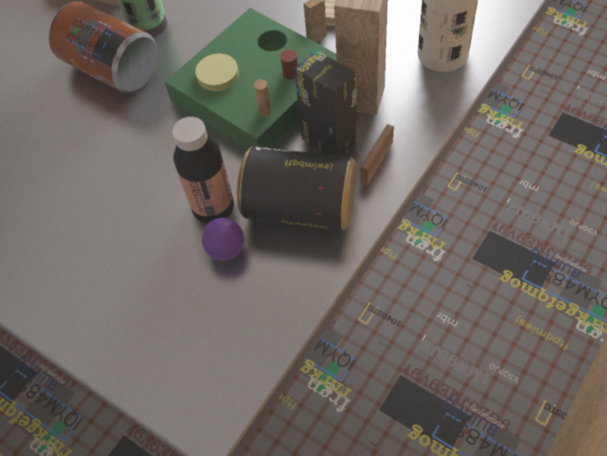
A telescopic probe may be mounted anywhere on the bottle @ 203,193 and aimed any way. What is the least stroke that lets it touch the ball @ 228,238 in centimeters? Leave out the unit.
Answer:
1.4
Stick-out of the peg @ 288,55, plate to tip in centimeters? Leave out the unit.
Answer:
2.8
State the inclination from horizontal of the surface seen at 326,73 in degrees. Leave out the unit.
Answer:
0
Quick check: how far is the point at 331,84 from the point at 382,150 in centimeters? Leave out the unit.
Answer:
10.7
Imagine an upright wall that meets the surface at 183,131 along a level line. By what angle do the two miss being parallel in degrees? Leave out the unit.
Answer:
90
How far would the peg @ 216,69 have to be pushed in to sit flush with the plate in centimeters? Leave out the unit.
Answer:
1.0
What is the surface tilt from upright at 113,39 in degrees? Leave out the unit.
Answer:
79
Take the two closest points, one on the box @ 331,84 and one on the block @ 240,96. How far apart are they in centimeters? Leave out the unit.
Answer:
2.1
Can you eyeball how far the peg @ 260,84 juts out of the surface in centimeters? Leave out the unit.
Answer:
4.3
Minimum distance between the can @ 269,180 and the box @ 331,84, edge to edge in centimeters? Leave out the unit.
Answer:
2.7
